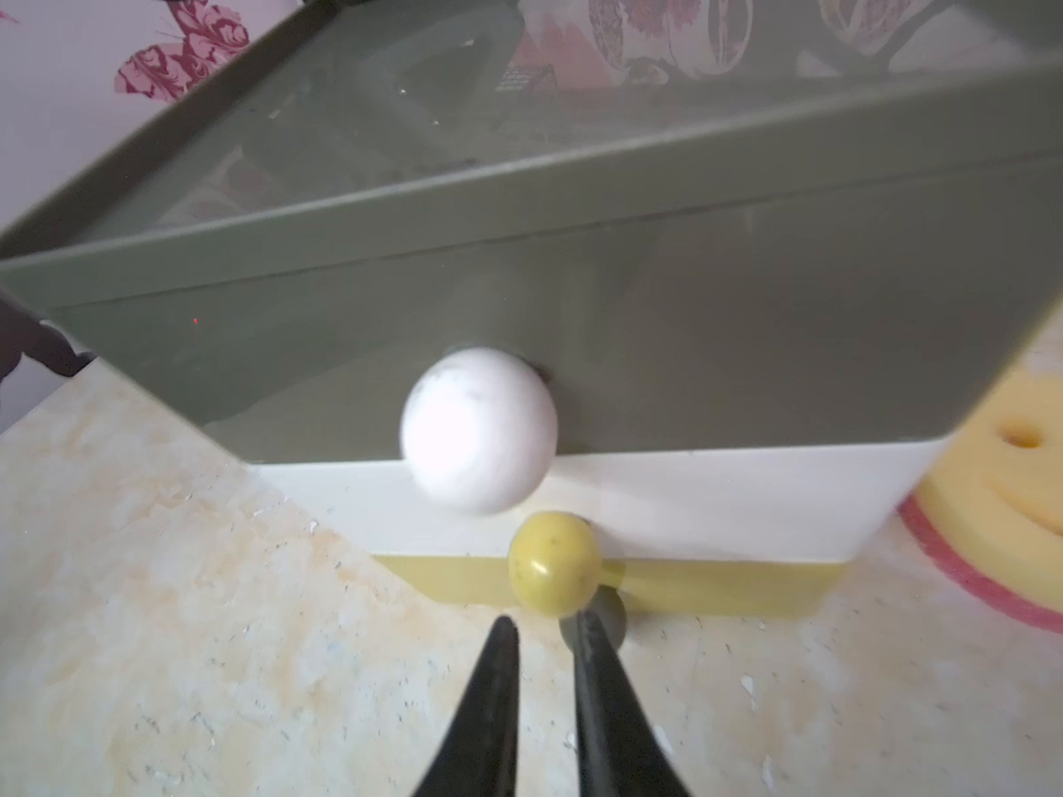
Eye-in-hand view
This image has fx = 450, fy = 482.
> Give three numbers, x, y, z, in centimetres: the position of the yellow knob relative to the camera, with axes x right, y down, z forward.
(0.2, 4.8, 12.5)
